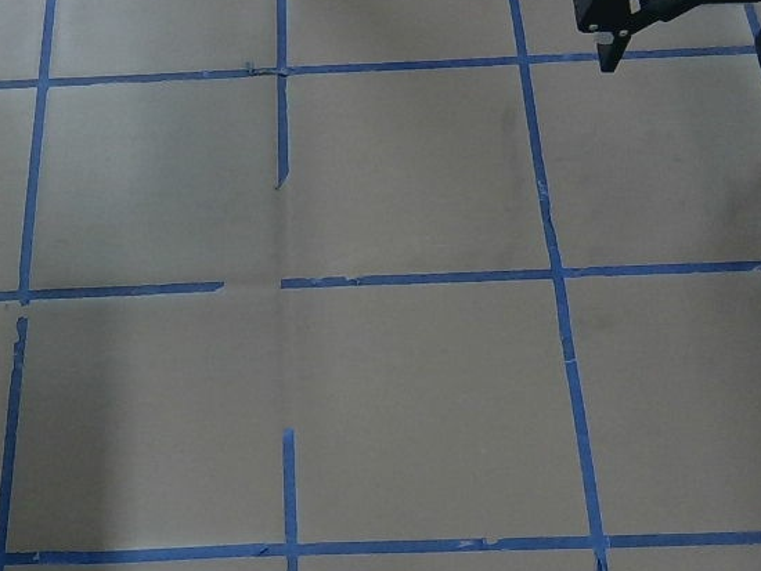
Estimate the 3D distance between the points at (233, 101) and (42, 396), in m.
0.350
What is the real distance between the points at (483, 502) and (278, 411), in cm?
18.6
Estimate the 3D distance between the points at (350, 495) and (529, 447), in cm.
15.5
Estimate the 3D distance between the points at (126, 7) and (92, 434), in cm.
47.2
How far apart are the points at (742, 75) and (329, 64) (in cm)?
40.5
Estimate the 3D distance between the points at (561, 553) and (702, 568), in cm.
11.0
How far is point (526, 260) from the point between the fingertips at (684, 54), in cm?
33.0
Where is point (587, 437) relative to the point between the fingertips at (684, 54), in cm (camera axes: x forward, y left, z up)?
24.0, -2.3, -26.0
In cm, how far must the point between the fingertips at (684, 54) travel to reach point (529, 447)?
36.0
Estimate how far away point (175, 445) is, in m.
0.829
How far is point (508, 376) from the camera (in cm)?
83.6
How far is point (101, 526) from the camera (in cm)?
80.0
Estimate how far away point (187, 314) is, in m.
0.874
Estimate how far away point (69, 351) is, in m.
0.869
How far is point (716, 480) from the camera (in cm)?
79.3
